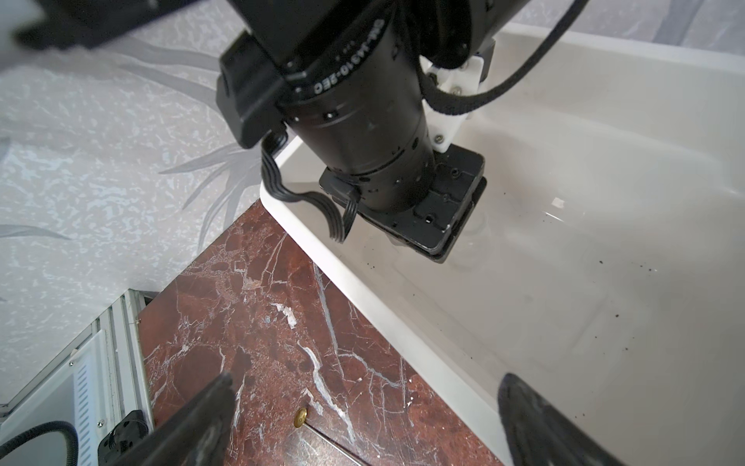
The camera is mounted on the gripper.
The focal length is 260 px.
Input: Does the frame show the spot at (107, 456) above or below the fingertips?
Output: below
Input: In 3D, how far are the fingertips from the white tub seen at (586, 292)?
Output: 0.282 meters
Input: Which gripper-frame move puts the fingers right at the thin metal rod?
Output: left: 0.016 meters / down: 0.231 meters / forward: 0.090 meters
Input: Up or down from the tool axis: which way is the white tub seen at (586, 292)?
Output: down
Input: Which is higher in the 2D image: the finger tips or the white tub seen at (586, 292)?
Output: the white tub seen at (586, 292)
